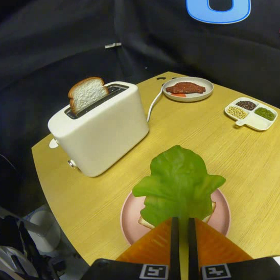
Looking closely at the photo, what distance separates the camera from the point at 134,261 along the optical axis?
73 millimetres

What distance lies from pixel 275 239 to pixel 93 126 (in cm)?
42.5

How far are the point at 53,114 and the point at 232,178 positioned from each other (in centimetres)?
97.5

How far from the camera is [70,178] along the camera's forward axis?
1.342 ft

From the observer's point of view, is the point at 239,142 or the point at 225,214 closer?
the point at 225,214

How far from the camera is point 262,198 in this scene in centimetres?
24.6

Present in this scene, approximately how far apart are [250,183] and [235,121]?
0.24 metres

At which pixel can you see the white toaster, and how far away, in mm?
(100, 129), 332 mm

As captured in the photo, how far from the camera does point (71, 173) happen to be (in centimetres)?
42.1

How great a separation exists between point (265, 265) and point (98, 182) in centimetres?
37.5

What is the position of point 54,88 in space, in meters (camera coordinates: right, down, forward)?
(-0.513, -0.342, 0.832)

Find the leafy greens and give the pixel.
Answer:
[178, 185]

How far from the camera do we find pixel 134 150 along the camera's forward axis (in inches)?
17.11

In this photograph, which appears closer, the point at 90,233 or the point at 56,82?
the point at 90,233

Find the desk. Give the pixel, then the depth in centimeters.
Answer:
[273, 205], 22.7 centimeters

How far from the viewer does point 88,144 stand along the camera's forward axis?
1.072 feet

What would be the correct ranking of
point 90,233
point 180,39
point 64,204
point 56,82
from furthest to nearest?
point 56,82, point 180,39, point 64,204, point 90,233

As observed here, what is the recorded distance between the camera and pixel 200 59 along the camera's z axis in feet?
2.14

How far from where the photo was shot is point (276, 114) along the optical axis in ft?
1.32

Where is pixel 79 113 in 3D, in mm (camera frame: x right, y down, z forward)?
(-124, -62, 320)

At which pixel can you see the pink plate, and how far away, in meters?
[130, 215], 0.281 meters
